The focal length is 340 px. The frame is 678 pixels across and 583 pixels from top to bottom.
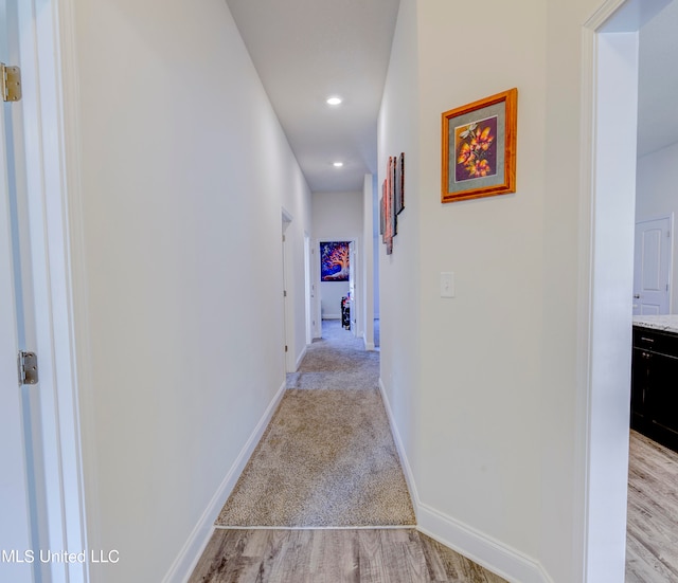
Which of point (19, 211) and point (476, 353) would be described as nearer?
point (19, 211)

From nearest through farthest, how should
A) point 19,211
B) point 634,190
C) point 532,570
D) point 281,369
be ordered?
point 19,211
point 634,190
point 532,570
point 281,369

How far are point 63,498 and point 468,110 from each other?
1.92 meters

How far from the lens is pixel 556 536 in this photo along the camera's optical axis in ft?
4.09

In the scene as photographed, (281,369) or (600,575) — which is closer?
(600,575)

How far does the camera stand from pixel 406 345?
2074mm

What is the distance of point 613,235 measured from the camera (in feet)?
3.59

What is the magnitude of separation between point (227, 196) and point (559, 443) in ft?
6.55

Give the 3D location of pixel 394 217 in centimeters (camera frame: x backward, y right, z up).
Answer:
(-250, 41, 54)

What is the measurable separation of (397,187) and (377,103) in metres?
1.51

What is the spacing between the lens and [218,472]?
1808 mm

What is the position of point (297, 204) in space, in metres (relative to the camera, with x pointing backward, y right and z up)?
(-4.85, -0.60, 1.24)

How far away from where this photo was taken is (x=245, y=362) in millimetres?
2307

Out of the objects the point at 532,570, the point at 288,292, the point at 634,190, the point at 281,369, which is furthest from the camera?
the point at 288,292

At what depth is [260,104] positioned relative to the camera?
111 inches

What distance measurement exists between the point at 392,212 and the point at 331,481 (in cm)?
189

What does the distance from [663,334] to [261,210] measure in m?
3.15

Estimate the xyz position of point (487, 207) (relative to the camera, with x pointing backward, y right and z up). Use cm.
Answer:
(-144, 63, 35)

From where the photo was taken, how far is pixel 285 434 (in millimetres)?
2725

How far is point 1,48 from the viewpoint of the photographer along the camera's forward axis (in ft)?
2.77

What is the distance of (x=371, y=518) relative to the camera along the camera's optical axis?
1.75m

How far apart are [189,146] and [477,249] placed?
53.4 inches

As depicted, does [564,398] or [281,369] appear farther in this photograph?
[281,369]
